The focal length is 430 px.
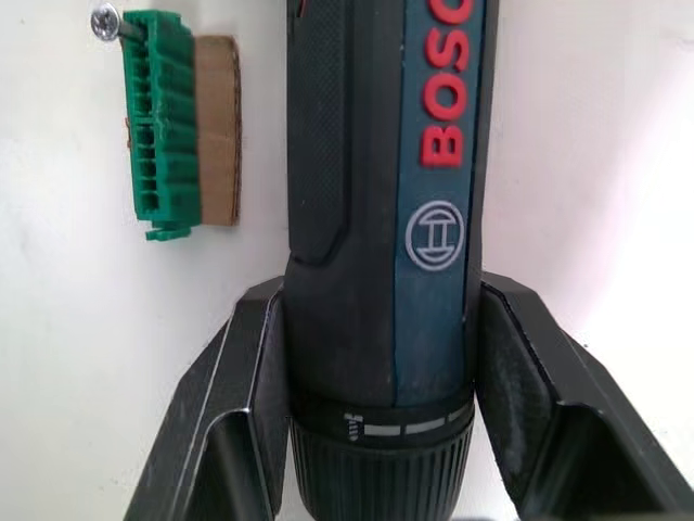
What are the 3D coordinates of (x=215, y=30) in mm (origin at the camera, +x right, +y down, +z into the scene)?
(-30, -53, 97)

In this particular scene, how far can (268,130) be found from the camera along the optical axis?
10.0 cm

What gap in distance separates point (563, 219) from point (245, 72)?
0.082m

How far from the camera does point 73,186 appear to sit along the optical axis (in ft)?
0.360

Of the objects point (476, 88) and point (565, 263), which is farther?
point (565, 263)

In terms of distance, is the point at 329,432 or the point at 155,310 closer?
the point at 329,432

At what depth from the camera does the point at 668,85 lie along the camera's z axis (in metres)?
0.089

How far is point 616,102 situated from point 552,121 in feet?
0.045

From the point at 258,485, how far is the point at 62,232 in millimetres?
90

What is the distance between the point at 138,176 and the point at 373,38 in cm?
5.9

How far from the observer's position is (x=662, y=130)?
91 millimetres

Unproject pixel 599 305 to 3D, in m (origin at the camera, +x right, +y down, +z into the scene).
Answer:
(0.061, 0.011, 0.101)

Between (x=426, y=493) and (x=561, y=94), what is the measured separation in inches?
3.40

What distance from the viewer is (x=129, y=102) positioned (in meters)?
0.089

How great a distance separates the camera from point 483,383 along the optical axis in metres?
0.081

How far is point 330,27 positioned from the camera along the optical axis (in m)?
0.063

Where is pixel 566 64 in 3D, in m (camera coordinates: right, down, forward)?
(0.047, -0.042, 0.089)

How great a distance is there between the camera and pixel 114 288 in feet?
0.374

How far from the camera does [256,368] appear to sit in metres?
0.064
